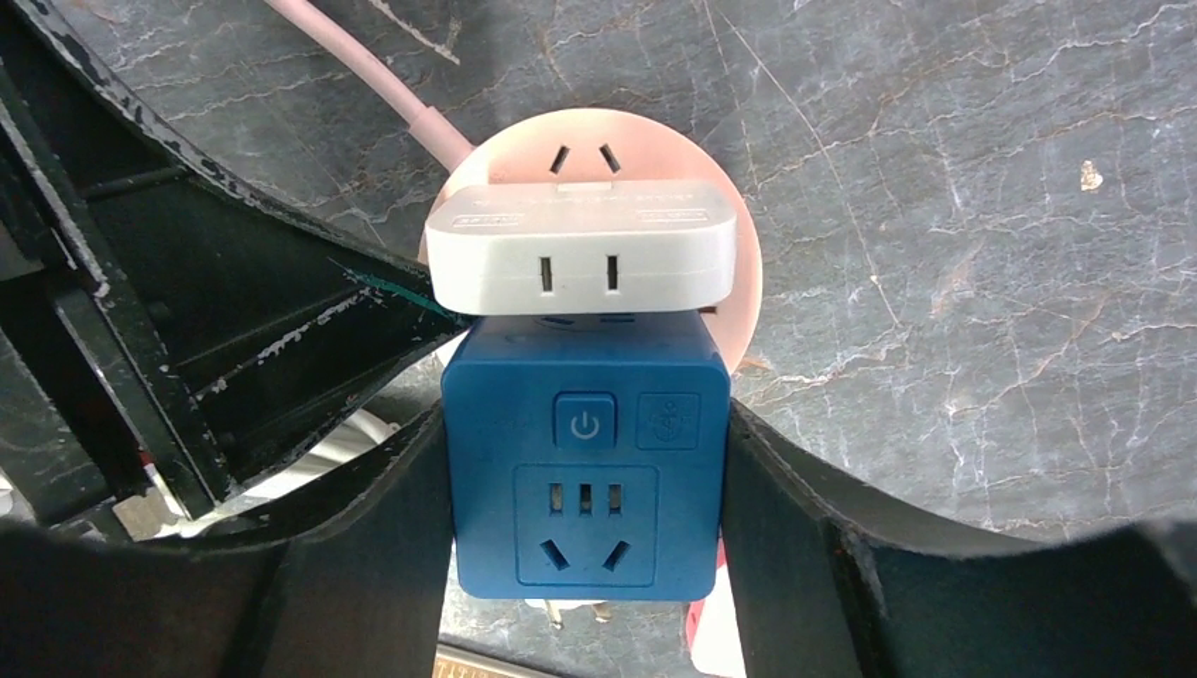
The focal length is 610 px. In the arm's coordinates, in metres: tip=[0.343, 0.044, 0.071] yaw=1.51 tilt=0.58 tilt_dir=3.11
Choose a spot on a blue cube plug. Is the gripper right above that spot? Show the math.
Blue cube plug: at (587, 396)
Where the gripper would land: (589, 409)
Gap right in the image ≈ 0.000 m
Gap up in the image ≈ 0.015 m
Image right, in the arm's axes = (cos(yaw), sin(yaw)) = (cos(1.51), sin(1.51)) = (0.061, 0.998)
Image up, in the arm's axes = (-sin(yaw), cos(yaw)) = (-0.998, 0.061)
Move = gap right × image right + gap up × image up = 0.000 × (0.061, 0.998) + 0.015 × (-0.998, 0.061) = (-0.015, 0.001) m
New position = tip + move = (0.343, 0.044) + (-0.015, 0.001) = (0.328, 0.045) m
Distance to move = √((-0.015)² + 0.001²) = 0.015 m
Lined up (within 0.02 m)? 0.015 < 0.02, so yes
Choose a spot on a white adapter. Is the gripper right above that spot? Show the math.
White adapter: at (587, 246)
Where the gripper would land: (589, 409)
Gap right in the image ≈ 0.000 m
Gap up in the image ≈ 0.043 m
Image right, in the arm's axes = (cos(yaw), sin(yaw)) = (cos(1.51), sin(1.51)) = (0.061, 0.998)
Image up, in the arm's axes = (-sin(yaw), cos(yaw)) = (-0.998, 0.061)
Move = gap right × image right + gap up × image up = 0.000 × (0.061, 0.998) + 0.043 × (-0.998, 0.061) = (-0.043, 0.003) m
New position = tip + move = (0.343, 0.044) + (-0.043, 0.003) = (0.300, 0.047) m
Distance to move = √((-0.043)² + 0.003²) = 0.043 m
Lined up (within 0.02 m)? 0.043 ≥ 0.02, so no
